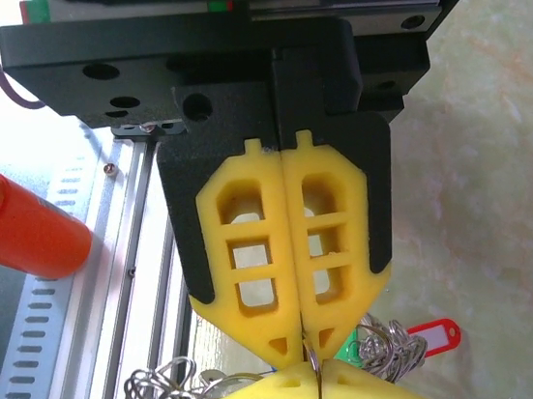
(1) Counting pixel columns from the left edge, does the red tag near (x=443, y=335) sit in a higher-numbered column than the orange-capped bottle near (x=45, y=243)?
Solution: Yes.
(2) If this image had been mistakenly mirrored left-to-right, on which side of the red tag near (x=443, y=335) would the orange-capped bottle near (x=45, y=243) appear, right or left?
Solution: Right.
